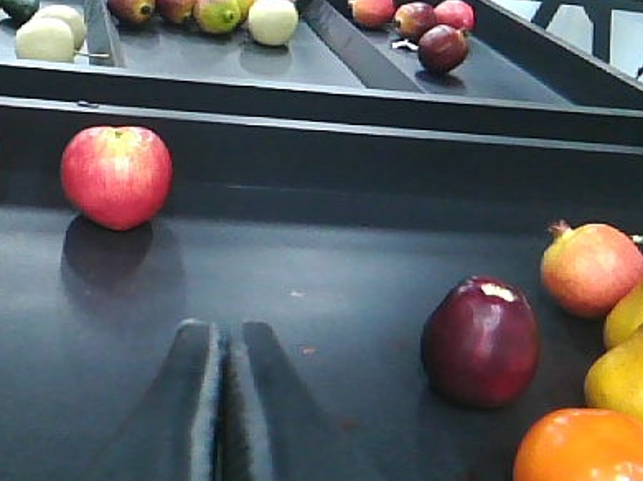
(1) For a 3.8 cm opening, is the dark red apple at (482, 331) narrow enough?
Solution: No.
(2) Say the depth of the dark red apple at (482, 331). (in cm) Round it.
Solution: 54 cm.
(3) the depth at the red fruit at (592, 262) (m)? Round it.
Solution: 0.66 m.
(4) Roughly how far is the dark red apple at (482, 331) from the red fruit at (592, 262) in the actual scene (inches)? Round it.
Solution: 7 in.
